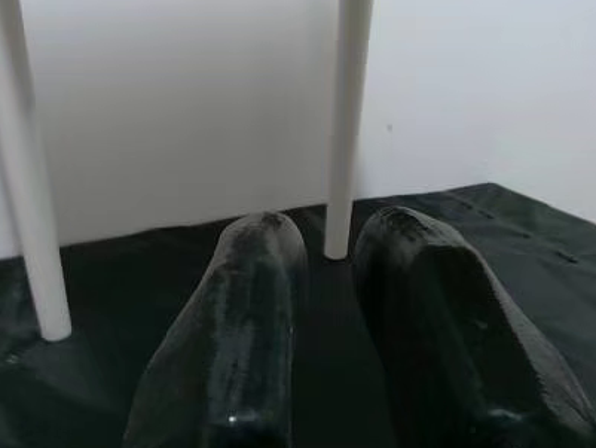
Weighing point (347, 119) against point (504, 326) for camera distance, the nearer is point (504, 326).
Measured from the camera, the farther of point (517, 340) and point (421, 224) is point (421, 224).
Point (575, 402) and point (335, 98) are 50.7 cm apart.
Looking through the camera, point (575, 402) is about 6.2 cm away.
